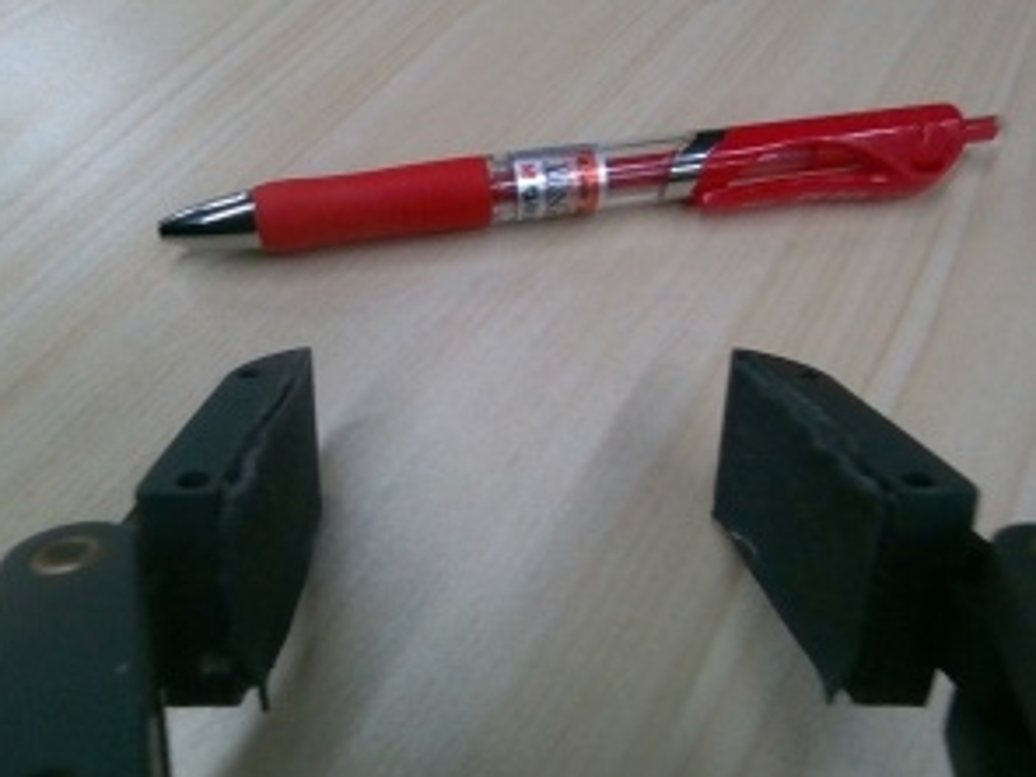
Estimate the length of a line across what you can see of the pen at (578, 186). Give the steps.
Physical size ≈ 1.2 cm
Edge pixels: (574, 143), (581, 213)
Apparent size = sqrt((581 - 574)^2 + (213 - 143)^2) = 70 px
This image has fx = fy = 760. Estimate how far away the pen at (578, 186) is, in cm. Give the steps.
Distance from the camera = focal length * physical size / apparent size = 760 * 1.2 / 70 = 13.0 cm
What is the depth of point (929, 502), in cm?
6.3
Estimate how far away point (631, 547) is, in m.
0.103
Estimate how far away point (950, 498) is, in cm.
6.2
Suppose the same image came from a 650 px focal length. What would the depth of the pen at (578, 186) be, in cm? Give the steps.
Distance from the camera = focal length * physical size / apparent size = 650 * 1.2 / 70 = 11.1 cm
